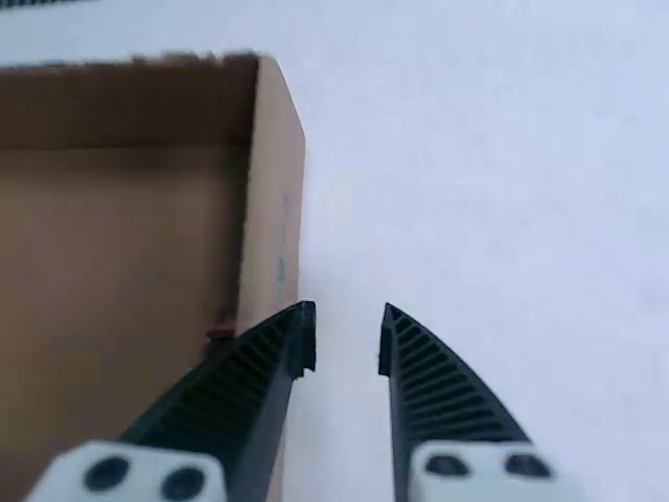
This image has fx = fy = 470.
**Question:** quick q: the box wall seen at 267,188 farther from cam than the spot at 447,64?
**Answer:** Nope.

